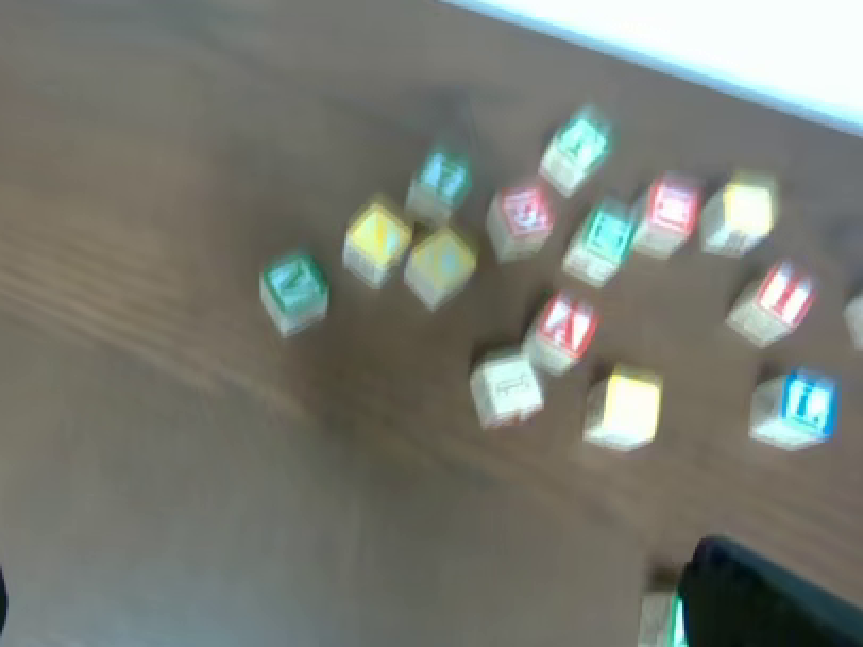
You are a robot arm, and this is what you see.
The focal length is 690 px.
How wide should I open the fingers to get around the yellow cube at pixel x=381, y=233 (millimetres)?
35 mm
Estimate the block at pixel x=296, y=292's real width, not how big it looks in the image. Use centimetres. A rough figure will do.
4 cm
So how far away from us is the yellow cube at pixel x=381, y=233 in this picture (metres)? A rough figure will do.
0.41 m
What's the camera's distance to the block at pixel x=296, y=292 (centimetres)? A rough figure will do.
40 cm
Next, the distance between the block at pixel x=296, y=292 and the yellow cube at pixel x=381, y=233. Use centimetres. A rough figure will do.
6 cm
